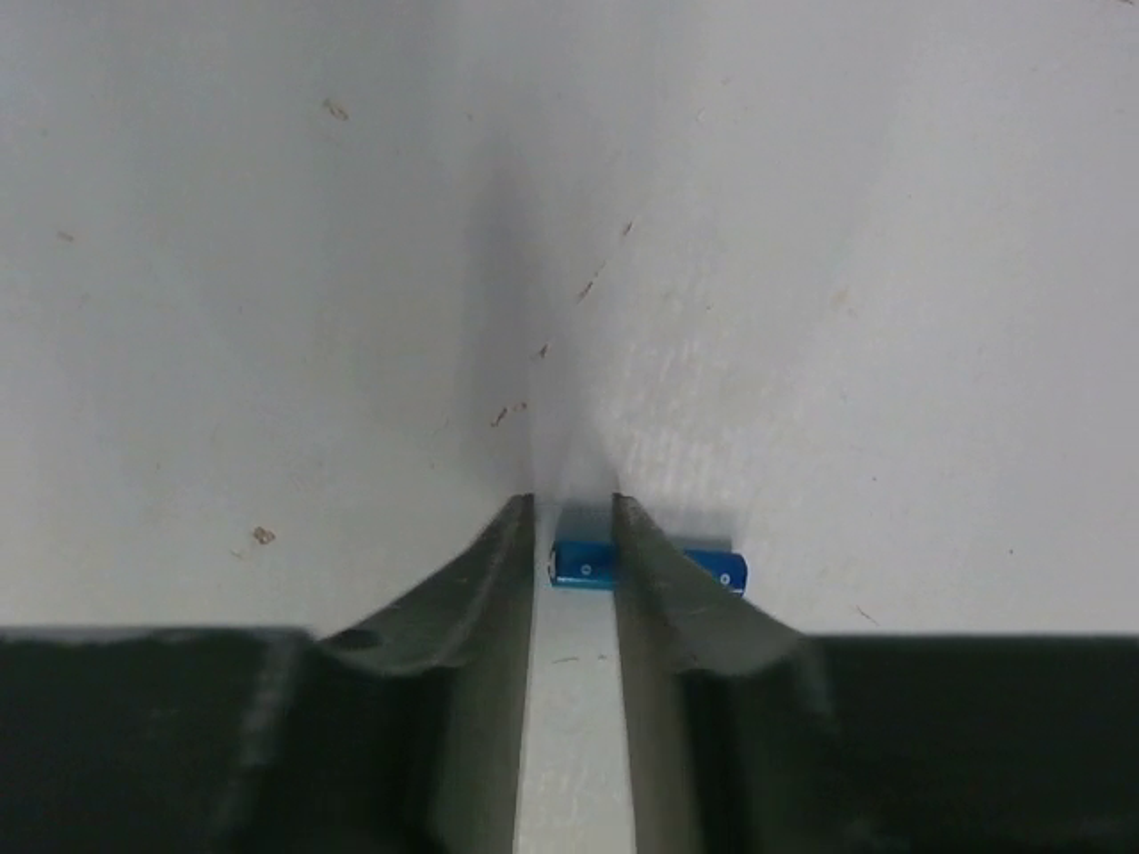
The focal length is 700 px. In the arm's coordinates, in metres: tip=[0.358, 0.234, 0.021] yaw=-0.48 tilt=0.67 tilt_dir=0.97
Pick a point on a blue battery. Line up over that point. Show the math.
Blue battery: at (579, 564)
Spot straight below the gripper: (570, 504)
Error right in the image ≈ 0.001 m
Error up in the image ≈ -0.011 m
Image right, in the arm's axes = (cos(yaw), sin(yaw)) = (cos(-0.48), sin(-0.48)) = (0.887, -0.462)
Image up, in the arm's axes = (-sin(yaw), cos(yaw)) = (0.462, 0.887)
Move = error right · image right + error up · image up = 0.001 · (0.887, -0.462) + (-0.011) · (0.462, 0.887) = (-0.004, -0.010) m
New position = tip + move = (0.358, 0.234) + (-0.004, -0.010) = (0.354, 0.224) m
Distance to move = √((-0.004)² + (-0.010)²) = 0.011 m
Lined up to begin with (within 0.02 m)? 0.011 < 0.02, so yes
